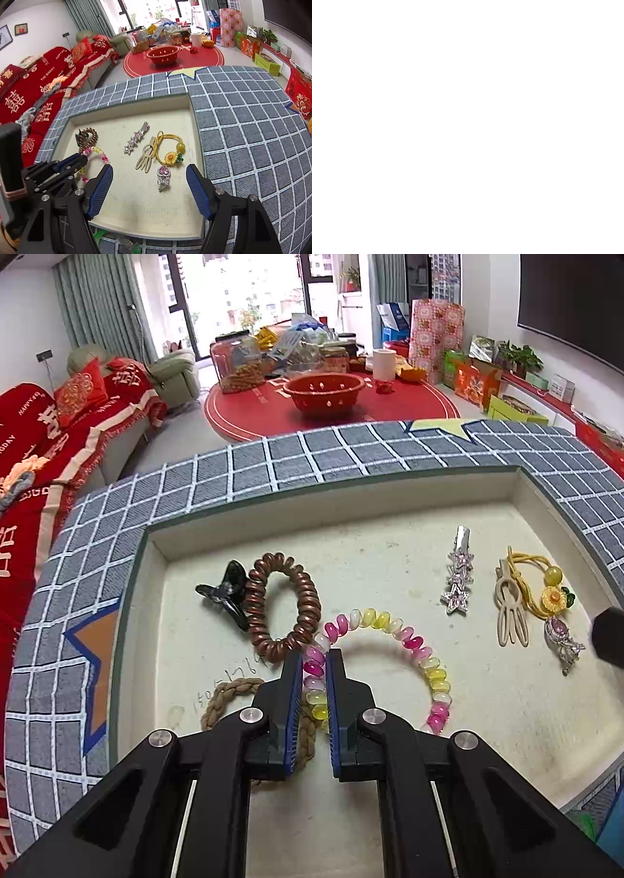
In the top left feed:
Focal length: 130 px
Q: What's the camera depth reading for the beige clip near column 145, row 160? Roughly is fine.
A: 18 cm
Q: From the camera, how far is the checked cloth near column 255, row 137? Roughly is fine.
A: 16 cm
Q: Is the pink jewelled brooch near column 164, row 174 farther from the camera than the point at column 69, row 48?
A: no
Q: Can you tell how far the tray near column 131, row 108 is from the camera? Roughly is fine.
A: 24 cm
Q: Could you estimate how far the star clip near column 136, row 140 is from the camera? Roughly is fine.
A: 20 cm
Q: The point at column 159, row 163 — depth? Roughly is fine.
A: 18 cm
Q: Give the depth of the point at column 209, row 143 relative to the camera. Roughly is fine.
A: 18 cm
